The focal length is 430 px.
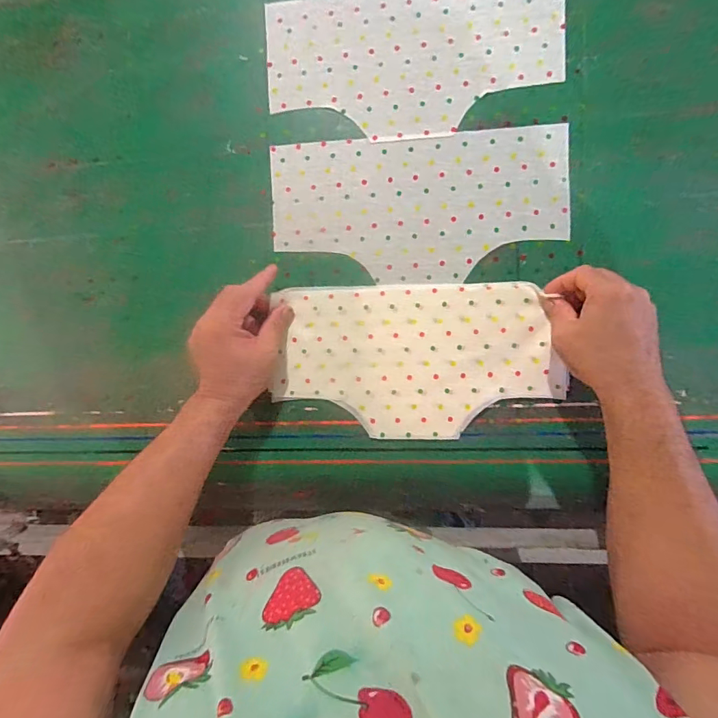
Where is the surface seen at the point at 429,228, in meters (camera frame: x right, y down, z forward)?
(0.078, -0.146, 0.484)

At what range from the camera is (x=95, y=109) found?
0.531m

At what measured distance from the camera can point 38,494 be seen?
57.3cm

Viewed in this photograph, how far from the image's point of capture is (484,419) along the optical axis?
0.481 meters

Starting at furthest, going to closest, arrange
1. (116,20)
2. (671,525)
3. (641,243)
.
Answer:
1. (116,20)
2. (641,243)
3. (671,525)

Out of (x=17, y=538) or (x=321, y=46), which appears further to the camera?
(x=17, y=538)

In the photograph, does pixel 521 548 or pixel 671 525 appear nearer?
pixel 671 525

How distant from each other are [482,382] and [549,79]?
0.333 m

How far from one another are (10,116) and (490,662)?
757 mm

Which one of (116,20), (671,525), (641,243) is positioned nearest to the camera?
(671,525)

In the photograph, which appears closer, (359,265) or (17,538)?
(359,265)

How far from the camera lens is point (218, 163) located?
19.90 inches

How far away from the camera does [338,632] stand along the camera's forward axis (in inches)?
10.87

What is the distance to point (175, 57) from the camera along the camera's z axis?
513 mm

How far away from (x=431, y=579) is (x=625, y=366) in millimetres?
239

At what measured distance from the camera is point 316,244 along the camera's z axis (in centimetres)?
50.0

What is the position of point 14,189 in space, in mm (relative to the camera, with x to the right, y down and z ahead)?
(-432, -212, 542)

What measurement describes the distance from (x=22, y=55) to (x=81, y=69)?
0.085 meters

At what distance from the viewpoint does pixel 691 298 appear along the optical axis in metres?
0.459

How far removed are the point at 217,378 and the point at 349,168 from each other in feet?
0.902

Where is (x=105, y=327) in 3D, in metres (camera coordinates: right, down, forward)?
(-0.314, -0.039, 0.537)

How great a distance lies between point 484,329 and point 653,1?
1.262 feet

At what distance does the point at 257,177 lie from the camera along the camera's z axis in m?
0.502
